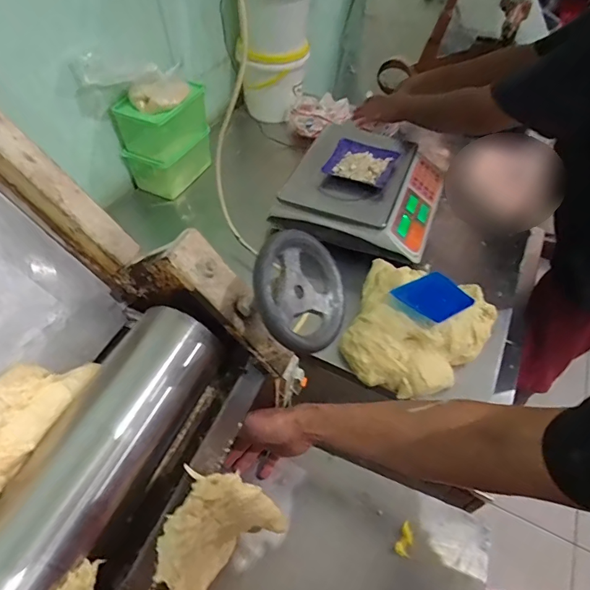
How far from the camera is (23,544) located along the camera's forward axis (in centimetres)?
34.7

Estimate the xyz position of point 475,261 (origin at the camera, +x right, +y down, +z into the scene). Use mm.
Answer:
(414, -77, 973)

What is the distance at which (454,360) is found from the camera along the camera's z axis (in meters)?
0.73

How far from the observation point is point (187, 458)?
51.2 centimetres

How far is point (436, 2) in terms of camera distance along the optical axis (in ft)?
4.87

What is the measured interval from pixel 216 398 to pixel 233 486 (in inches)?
5.35

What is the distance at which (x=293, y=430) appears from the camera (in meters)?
0.59

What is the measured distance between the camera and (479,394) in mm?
728

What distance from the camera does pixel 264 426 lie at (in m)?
0.57

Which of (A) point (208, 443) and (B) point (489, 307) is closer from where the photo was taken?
(A) point (208, 443)

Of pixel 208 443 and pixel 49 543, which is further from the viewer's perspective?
pixel 208 443

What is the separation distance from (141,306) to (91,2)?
63.5 cm

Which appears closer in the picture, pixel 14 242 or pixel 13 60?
pixel 14 242

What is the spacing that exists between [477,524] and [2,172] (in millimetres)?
795

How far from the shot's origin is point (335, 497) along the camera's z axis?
0.73m

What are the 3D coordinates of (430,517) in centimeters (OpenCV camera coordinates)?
(21.1, 34.7, 66.4)

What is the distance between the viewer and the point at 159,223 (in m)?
1.06

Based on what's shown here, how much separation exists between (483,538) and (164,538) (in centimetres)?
49.6

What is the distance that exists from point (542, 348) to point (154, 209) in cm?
105.7

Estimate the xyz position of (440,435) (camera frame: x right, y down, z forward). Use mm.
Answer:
(162, 156, 473)

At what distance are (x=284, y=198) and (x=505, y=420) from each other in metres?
0.60

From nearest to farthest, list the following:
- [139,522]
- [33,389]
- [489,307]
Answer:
[33,389]
[139,522]
[489,307]

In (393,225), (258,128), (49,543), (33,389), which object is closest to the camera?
(49,543)
